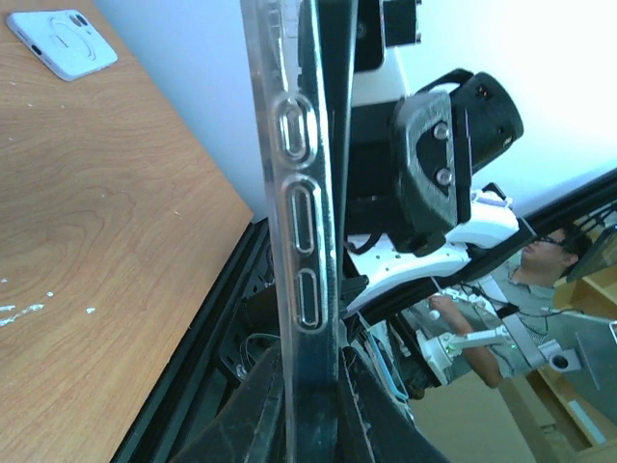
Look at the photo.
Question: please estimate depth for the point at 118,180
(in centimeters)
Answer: 40.8 cm

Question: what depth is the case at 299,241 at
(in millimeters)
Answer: 68 mm

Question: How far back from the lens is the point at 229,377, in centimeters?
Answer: 38.4 cm

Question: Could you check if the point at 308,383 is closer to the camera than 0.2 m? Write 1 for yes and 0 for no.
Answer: 1

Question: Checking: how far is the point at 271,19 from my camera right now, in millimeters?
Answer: 60 mm

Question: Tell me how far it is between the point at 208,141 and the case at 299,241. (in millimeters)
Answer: 681 mm

